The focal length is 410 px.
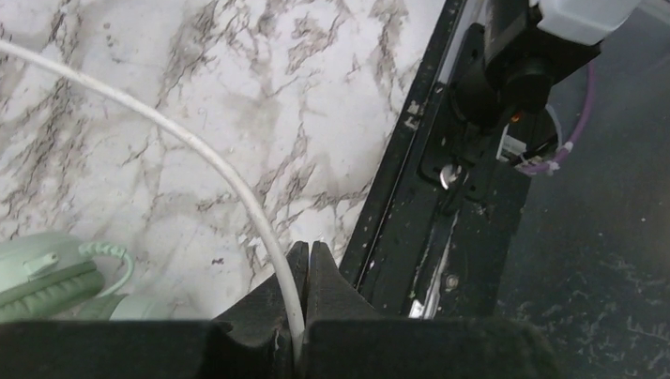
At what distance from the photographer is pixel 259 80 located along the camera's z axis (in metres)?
0.38

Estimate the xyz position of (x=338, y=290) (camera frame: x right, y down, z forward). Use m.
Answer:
(0.001, 0.024, 0.096)

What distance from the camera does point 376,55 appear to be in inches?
16.43

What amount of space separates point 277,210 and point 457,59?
255 mm

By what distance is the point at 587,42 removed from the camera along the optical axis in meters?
0.28

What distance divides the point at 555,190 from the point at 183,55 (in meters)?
0.39

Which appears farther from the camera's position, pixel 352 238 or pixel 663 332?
pixel 663 332

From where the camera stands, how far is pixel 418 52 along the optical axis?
1.416ft

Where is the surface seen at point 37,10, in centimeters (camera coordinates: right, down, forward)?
(-25.7, -15.4, 34.7)

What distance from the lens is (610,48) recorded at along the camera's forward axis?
49.8 cm

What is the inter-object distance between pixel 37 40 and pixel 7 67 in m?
0.03

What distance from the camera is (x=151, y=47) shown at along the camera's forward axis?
36.2 centimetres

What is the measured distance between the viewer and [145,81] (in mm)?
352

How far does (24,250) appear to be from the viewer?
21.8cm

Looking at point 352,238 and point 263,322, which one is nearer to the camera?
point 263,322

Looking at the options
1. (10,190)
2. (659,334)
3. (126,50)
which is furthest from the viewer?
(659,334)

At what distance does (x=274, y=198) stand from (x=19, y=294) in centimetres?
18.8

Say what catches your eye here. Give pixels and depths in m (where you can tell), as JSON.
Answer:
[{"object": "cable", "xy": [210, 156]}, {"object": "black mounting rail", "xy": [454, 185], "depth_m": 0.387}, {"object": "mint-green headset", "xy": [14, 289], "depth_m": 0.203}]
